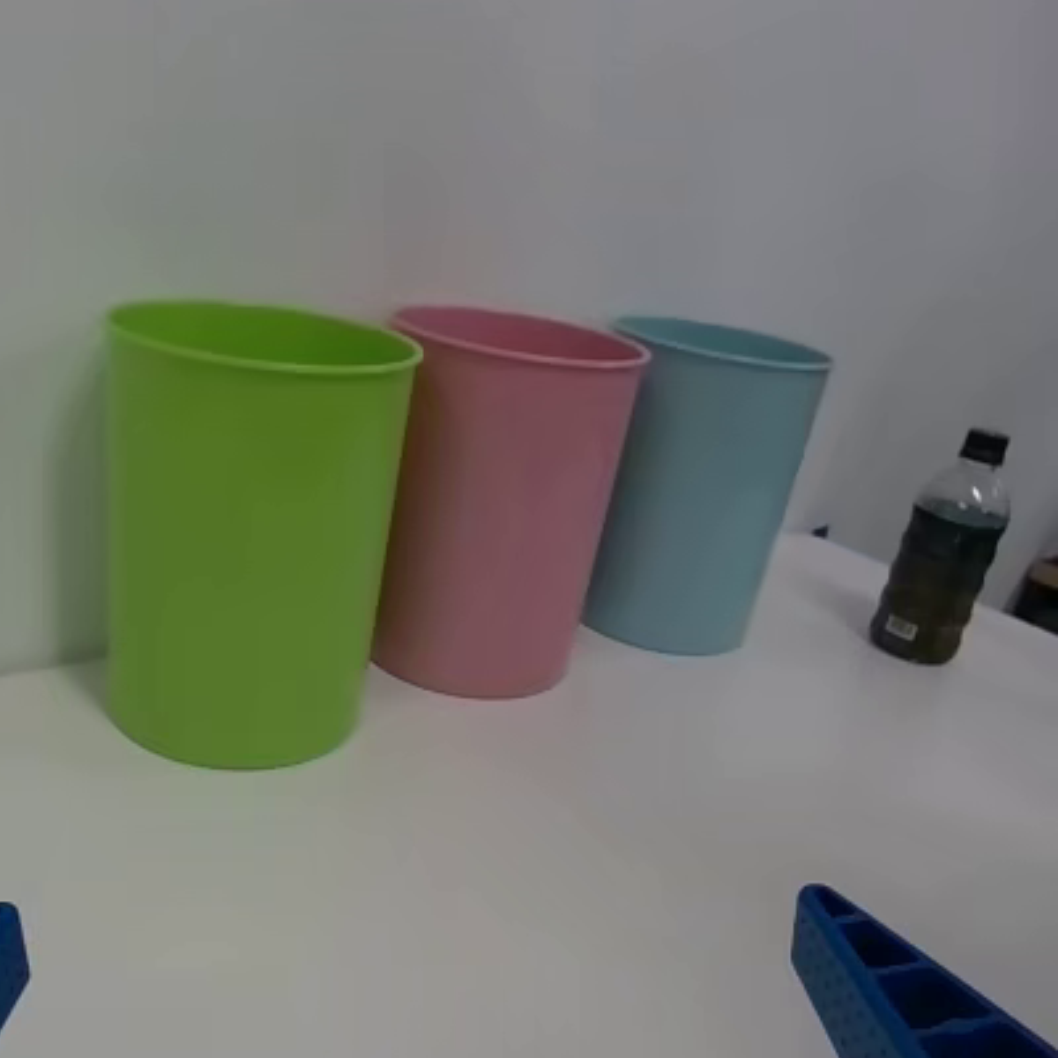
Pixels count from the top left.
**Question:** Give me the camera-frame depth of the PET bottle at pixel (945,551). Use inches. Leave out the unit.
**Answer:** 29.6

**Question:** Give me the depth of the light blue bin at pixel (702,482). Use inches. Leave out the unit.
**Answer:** 26.8

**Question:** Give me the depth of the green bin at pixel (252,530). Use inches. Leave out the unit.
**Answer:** 19.1

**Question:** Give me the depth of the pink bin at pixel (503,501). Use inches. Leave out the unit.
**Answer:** 22.9

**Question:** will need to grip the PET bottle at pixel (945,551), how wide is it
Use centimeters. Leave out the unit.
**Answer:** 6.4

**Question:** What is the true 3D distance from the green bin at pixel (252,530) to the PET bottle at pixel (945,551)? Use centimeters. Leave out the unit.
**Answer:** 53.1

